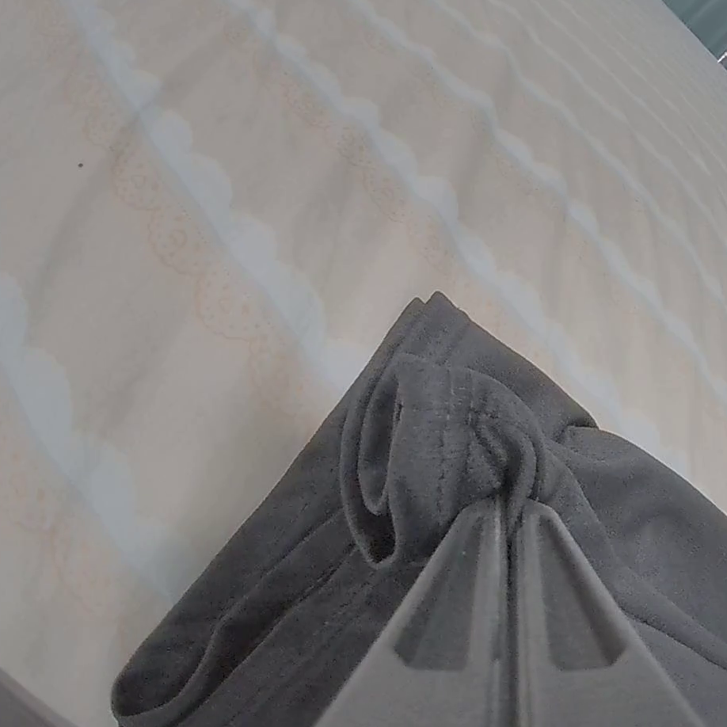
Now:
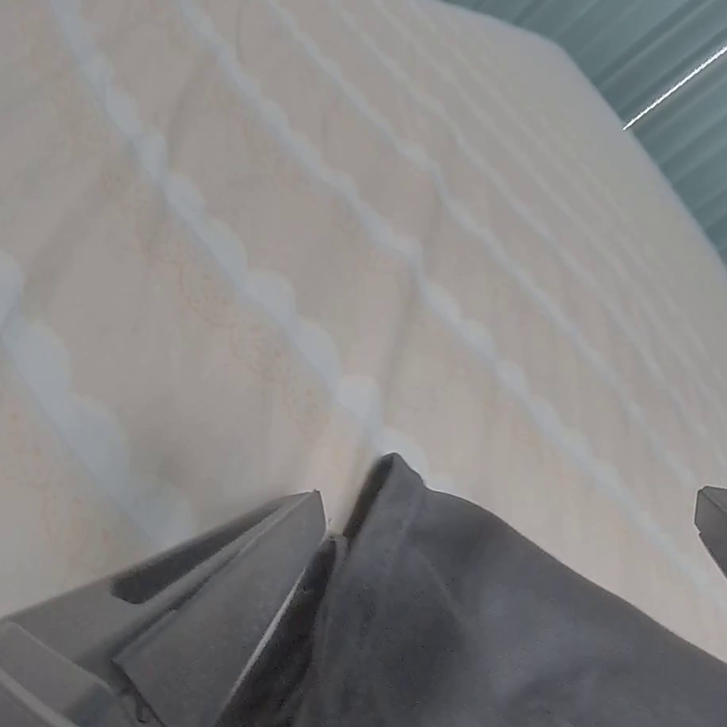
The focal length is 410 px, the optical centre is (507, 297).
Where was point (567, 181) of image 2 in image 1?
[646, 86]
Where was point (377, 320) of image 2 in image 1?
[451, 151]
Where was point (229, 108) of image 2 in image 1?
[323, 3]
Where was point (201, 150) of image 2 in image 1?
[301, 27]
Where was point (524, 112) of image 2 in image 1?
[601, 27]
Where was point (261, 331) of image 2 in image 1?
[349, 142]
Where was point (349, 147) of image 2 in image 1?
[428, 34]
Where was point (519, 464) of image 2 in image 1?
[583, 292]
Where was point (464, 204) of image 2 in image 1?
[537, 85]
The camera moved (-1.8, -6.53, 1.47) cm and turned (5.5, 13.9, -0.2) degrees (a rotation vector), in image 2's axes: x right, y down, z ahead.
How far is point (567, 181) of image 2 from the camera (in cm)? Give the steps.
Same point in image 1: (646, 86)
Lens distortion: too large to triangulate
Depth ≈ 45.8 cm
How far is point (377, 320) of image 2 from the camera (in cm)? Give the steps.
Same point in image 1: (451, 151)
Lens distortion: small
With the camera's turn undone = (451, 151) rotated by (-5.5, -13.9, 0.2) degrees = (348, 186)
Parallax in y = 186 − 320 = -134 px
Pixels from centre = 186 − 297 = -111 px
Depth = (focal length × move down − pixels from centre × move ahead) / parallax = (410 × (-6.53) − (-111) × 1.47) / (-134) = (-2677.3 − (-163.17)) / (-134) = -2514.13 / (-134) = 18.8 cm
